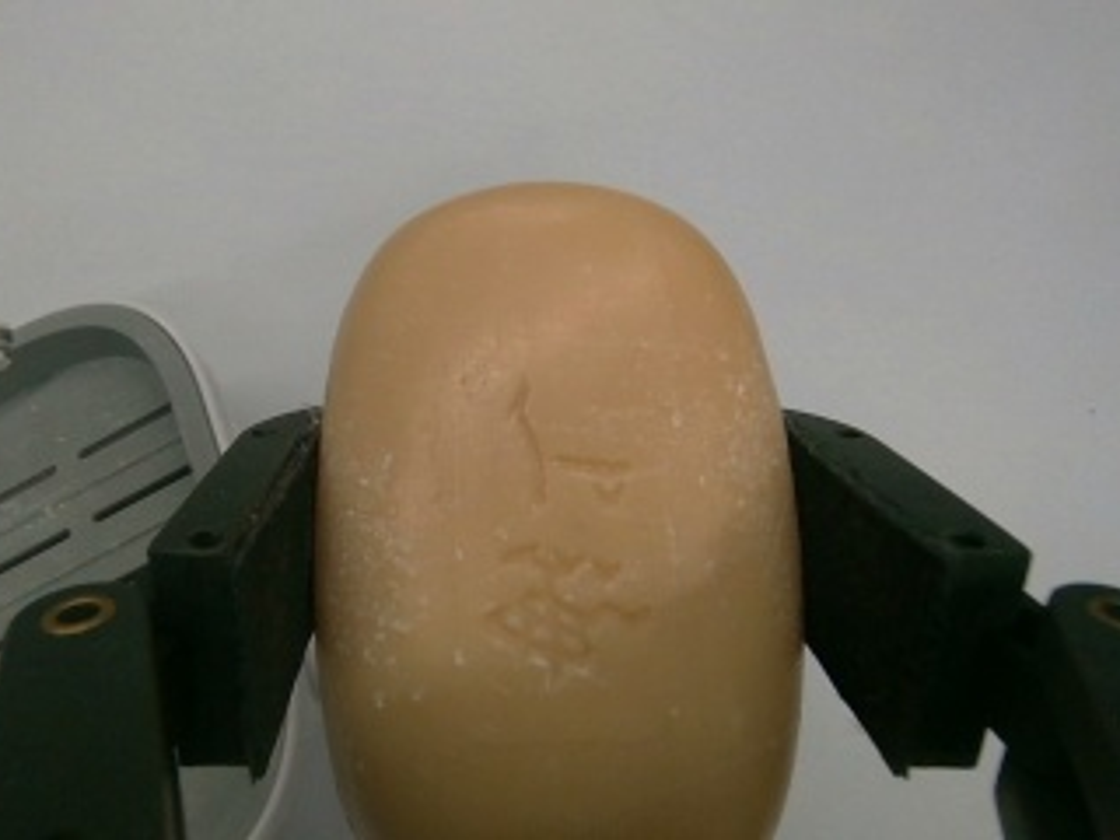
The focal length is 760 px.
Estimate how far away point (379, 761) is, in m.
0.07
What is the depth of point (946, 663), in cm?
6.7
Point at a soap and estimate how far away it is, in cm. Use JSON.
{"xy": [561, 551], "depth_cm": 7.3}
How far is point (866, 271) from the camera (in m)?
0.24
